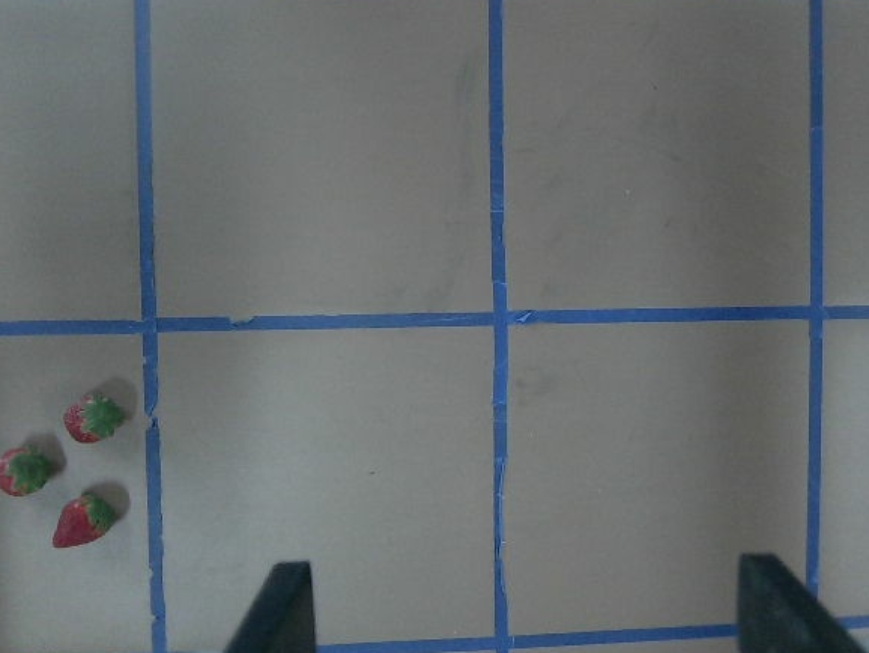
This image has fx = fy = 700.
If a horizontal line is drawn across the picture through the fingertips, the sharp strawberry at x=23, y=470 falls above it.
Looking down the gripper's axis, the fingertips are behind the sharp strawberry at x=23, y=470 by 0.284 metres.
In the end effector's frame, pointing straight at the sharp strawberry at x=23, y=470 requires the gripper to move down.
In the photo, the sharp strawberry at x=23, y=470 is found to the left of the gripper.
